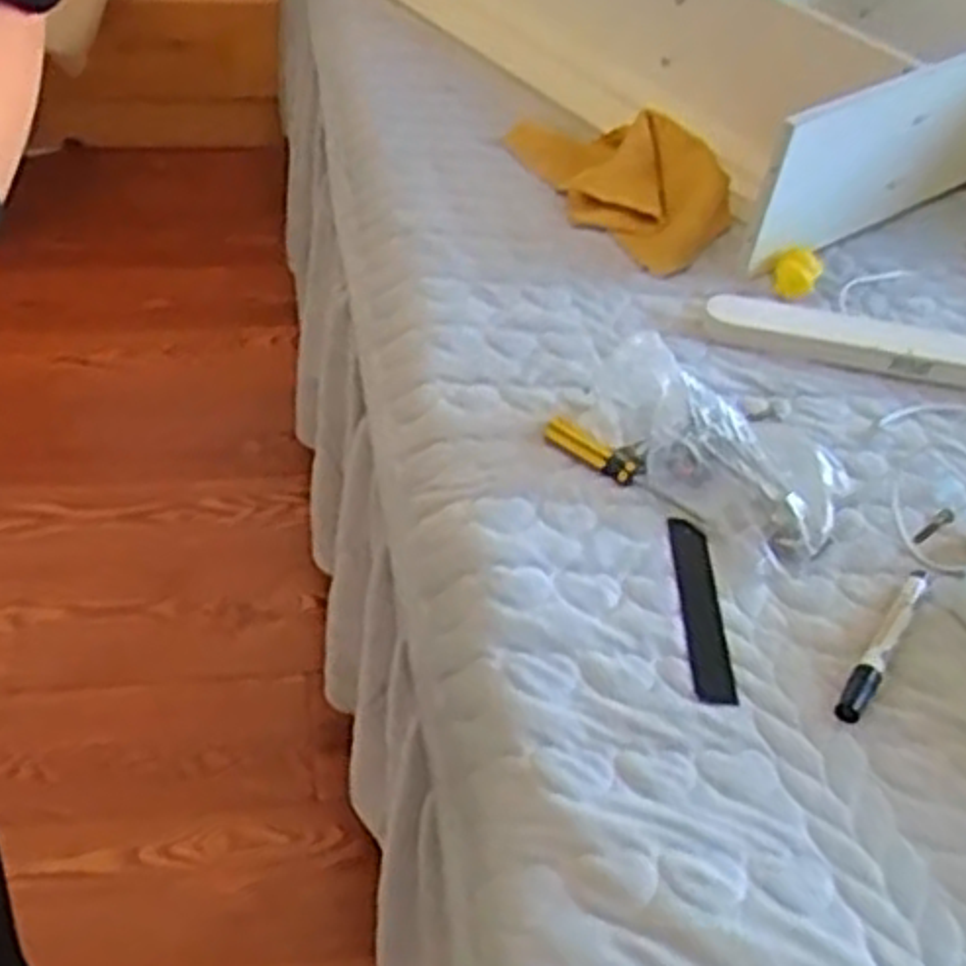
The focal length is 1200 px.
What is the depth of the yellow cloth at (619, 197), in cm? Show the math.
Edge pixels: (518, 123), (701, 251)
Physical size across the line of sight ≈ 20.0 cm
Apparent size = √((701 - 518)² + (251 - 123)²) = 223 px
Depth = focal length × physical size / apparent size = 1200 × 20.0 / 223 = 107.6 cm
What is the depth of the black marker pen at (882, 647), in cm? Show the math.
Edge pixels: (919, 571), (843, 721)
Physical size across the line of sight ≈ 9.7 cm
Apparent size = √((919 - 843)² + (721 - 571)²) = 168 px
Depth = focal length × physical size / apparent size = 1200 × 9.7 / 168 = 69.3 cm
